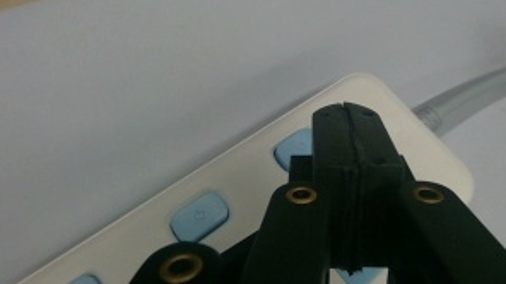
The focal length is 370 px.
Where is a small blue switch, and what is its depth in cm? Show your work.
Pixel: (200, 218)
Edge pixels: (190, 204), (210, 234)
Apparent span = √((210 - 190)² + (234 - 204)²) = 36 px
Actual span ≈ 1.2 cm
Distance from the camera = focal length × actual span / apparent span = 370 × 1.2 / 36 = 12.3 cm
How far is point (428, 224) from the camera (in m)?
0.07
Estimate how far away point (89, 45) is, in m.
0.18
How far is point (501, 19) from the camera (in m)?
0.24
